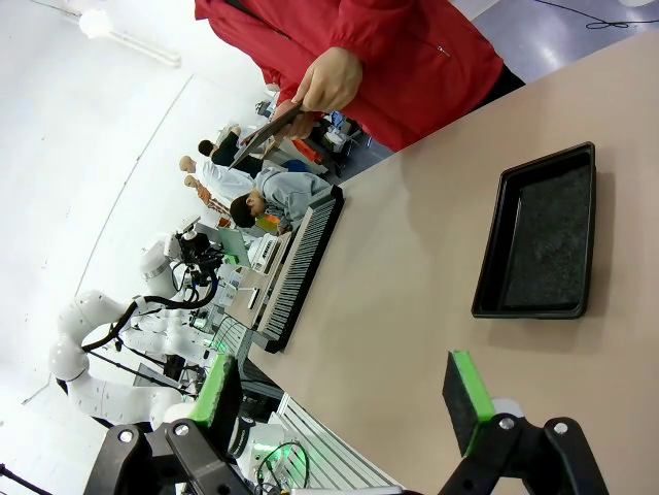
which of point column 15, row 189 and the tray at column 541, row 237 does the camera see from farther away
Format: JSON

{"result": "point column 15, row 189"}

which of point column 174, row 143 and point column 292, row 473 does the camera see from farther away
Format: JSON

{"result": "point column 174, row 143"}

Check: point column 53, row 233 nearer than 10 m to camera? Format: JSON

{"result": true}

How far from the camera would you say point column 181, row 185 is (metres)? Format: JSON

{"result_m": 5.16}

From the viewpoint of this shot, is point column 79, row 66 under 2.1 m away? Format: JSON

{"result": false}

